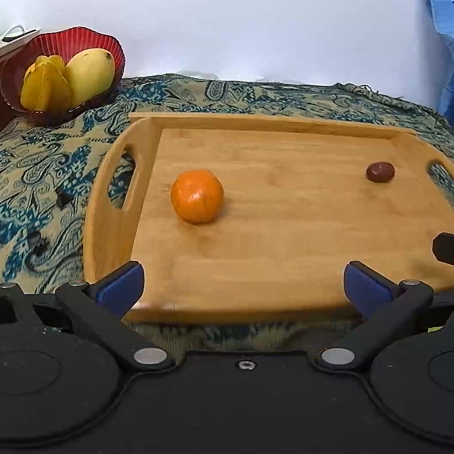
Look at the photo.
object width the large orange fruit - 4.0cm
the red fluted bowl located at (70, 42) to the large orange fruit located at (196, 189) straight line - 45.9cm
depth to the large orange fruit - 23.9cm
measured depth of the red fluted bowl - 48.2cm
